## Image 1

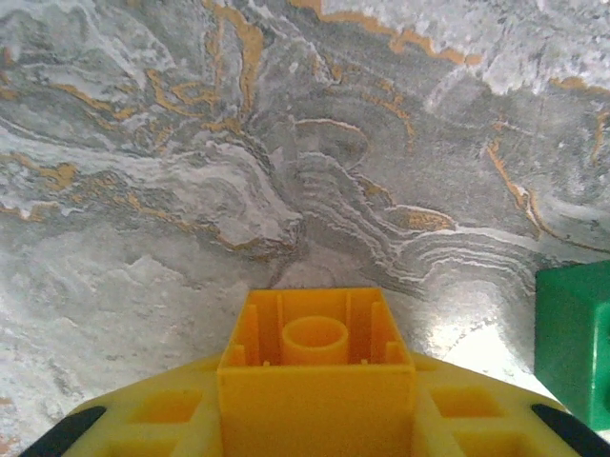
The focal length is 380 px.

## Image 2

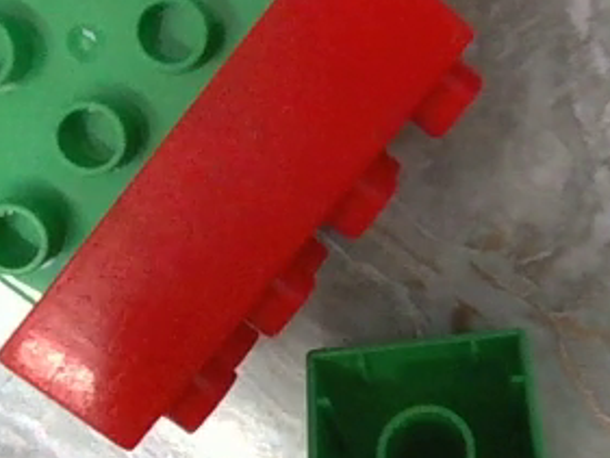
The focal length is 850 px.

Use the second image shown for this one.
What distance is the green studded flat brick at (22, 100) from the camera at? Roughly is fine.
approximately 11 centimeters
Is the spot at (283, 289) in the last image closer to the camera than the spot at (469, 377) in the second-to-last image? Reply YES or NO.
NO
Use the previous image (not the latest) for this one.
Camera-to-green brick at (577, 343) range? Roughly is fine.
approximately 8 centimeters
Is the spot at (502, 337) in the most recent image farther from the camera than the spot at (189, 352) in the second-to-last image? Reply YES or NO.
YES
